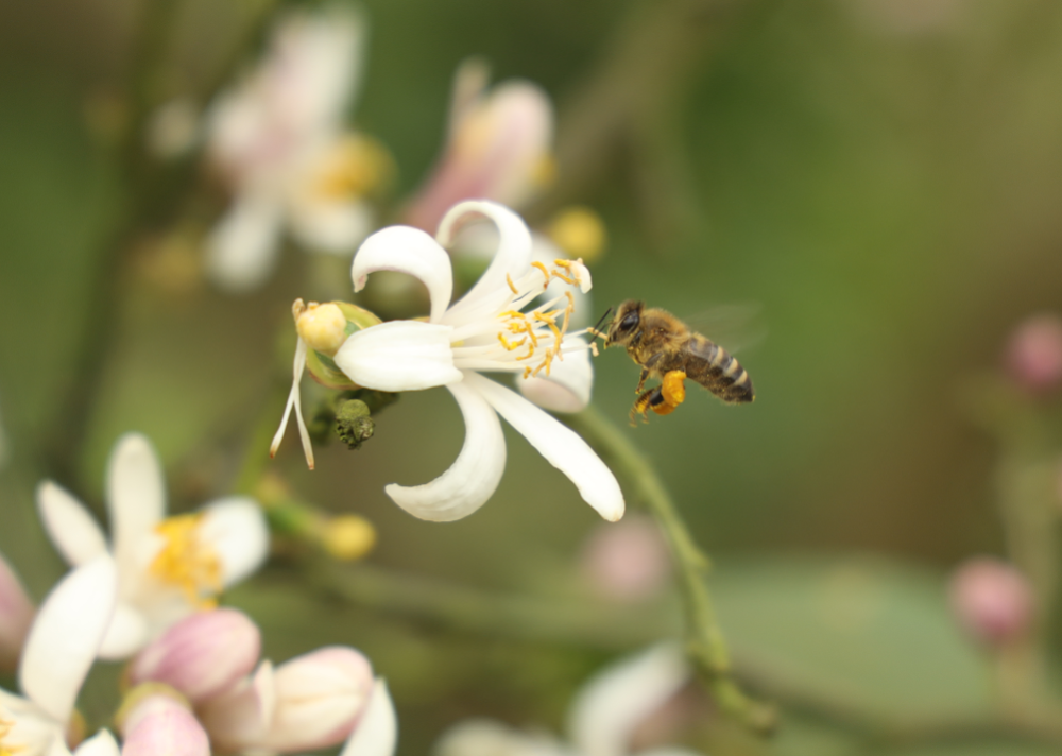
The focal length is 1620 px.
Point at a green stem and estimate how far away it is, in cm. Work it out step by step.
Position in the image: (685, 569)
Endpoints: (596, 410), (758, 732)
Size in pixels = sqrt((758 - 596)**2 + (732 - 410)**2) = 360 px
Actual size ~ 3.5 cm
Depth = focal length * actual size / size in pixels = 1620 * 3.5 / 360 = 15.8 cm
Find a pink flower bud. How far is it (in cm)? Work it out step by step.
Position in the image: (201, 654)
Endpoints: (130, 676), (260, 635)
Size in pixels = sqrt((260 - 130)**2 + (676 - 635)**2) = 136 px
Actual size ~ 1.3 cm
Depth = focal length * actual size / size in pixels = 1620 * 1.3 / 136 = 15.5 cm
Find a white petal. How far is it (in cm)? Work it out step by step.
Position in the image: (69, 636)
Endpoints: (39, 706), (103, 555)
Size in pixels = sqrt((103 - 39)**2 + (706 - 555)**2) = 164 px
Actual size ~ 1.5 cm
Depth = focal length * actual size / size in pixels = 1620 * 1.5 / 164 = 14.8 cm
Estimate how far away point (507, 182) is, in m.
0.204
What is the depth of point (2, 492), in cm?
17.2
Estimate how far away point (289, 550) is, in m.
0.186
